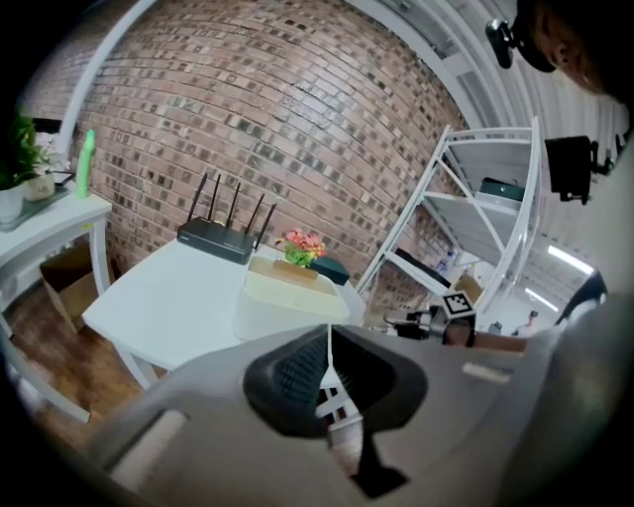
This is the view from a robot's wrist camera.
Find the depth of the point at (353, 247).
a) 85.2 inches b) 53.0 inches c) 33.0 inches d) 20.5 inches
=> c)
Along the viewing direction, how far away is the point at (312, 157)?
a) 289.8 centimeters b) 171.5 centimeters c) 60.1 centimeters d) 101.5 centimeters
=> c)
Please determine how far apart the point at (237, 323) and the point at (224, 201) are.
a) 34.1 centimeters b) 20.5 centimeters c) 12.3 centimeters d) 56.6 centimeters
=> d)
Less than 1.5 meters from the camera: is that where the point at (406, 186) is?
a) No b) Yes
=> b)
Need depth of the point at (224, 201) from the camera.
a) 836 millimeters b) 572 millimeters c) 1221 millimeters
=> b)
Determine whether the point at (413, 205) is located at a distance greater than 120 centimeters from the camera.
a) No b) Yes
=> a)
